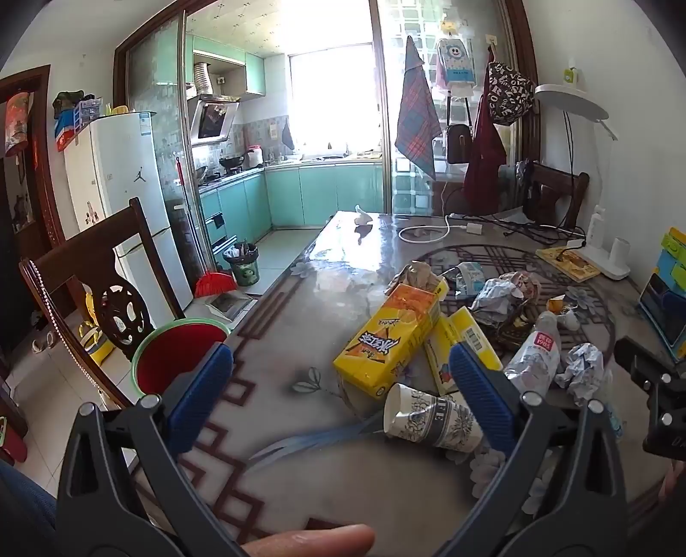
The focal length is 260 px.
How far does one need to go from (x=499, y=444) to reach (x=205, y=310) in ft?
6.349

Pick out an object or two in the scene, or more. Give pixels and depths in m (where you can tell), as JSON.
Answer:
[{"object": "yellow snack box", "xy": [392, 339], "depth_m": 0.267}, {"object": "wooden chair", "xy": [89, 278]}, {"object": "patterned table", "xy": [300, 325], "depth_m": 0.377}, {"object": "crushed paper cup", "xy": [431, 418], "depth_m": 0.187}, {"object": "crushed plastic bottle", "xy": [536, 357], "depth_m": 0.197}]

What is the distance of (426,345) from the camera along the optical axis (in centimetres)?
30.5

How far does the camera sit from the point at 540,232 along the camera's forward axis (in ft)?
2.095

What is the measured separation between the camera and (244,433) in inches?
8.68

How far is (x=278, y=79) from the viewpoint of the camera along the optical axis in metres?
2.682

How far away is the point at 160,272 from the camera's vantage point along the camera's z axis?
0.638 metres

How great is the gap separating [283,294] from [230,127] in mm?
2981

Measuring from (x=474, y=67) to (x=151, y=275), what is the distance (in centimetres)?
215.9

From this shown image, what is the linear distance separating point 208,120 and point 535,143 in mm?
2755

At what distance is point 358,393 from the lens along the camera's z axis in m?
0.267

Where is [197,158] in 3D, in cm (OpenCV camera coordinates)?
(-153.3, -117.0, 232.2)

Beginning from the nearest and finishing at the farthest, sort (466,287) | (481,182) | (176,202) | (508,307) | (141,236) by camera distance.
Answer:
(508,307) < (466,287) < (141,236) < (481,182) < (176,202)

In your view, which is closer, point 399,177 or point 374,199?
point 399,177

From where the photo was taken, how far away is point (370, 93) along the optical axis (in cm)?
259.1

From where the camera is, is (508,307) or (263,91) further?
(263,91)

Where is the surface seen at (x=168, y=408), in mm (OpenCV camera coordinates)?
(-56, 45, 63)

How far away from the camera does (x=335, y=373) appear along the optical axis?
29.4 centimetres
